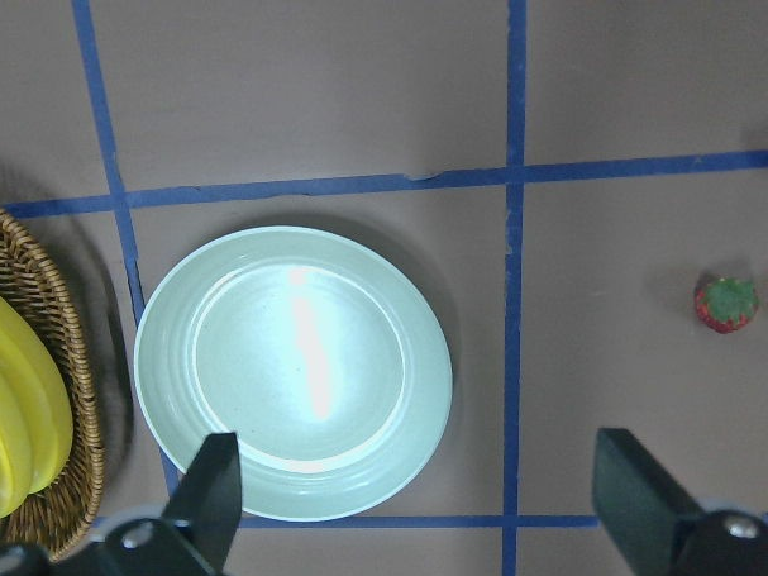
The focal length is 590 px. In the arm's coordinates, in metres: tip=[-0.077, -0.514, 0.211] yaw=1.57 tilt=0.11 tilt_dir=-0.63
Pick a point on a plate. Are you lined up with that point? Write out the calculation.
Plate: at (285, 338)
Going straight down, the gripper lands at: (420, 265)
Gap right in the picture ≈ -0.086 m
Gap up in the picture ≈ -0.045 m
Picture right, in the arm's axes = (cos(yaw), sin(yaw)) = (cos(1.57), sin(1.57)) = (0.001, 1.000)
Picture up, in the arm's axes = (-sin(yaw), cos(yaw)) = (-1.000, 0.001)
Move = gap right * picture right + gap up * picture up = -0.086 * (0.001, 1.000) + (-0.045) * (-1.000, 0.001) = (0.045, -0.086) m
New position = tip + move = (-0.077, -0.514) + (0.045, -0.086) = (-0.032, -0.600) m
Length of the move = sqrt(0.045^2 + (-0.086)^2) = 0.097 m
Lined up (within 0.02 m)? 0.097 >= 0.02, so no
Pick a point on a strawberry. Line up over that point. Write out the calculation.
Strawberry: at (726, 303)
Going straight down, the gripper lands at: (420, 265)
Gap right in the picture ≈ 0.168 m
Gap up in the picture ≈ -0.015 m
Picture right, in the arm's axes = (cos(yaw), sin(yaw)) = (cos(1.57), sin(1.57)) = (0.001, 1.000)
Picture up, in the arm's axes = (-sin(yaw), cos(yaw)) = (-1.000, 0.001)
Move = gap right * picture right + gap up * picture up = 0.168 * (0.001, 1.000) + (-0.015) * (-1.000, 0.001) = (0.015, 0.168) m
New position = tip + move = (-0.077, -0.514) + (0.015, 0.168) = (-0.062, -0.346) m
Length of the move = sqrt(0.015^2 + 0.168^2) = 0.169 m
Lined up already (within 0.02 m)? 0.169 >= 0.02, so no
